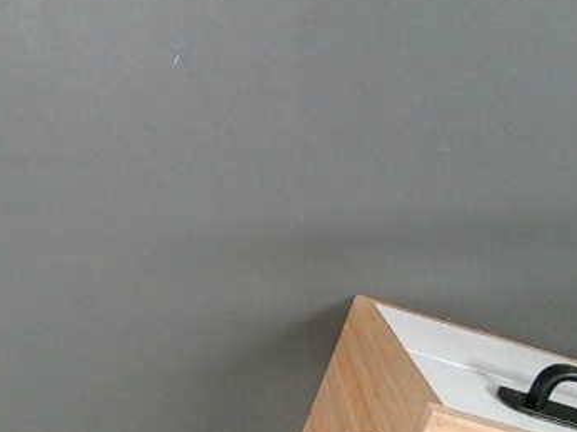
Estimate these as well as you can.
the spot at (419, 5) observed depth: 0.539 meters.
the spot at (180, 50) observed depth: 0.525 meters.
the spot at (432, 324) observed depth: 0.572 meters.
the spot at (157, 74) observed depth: 0.526 meters.
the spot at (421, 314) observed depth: 0.594 meters.
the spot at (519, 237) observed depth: 0.590 meters.
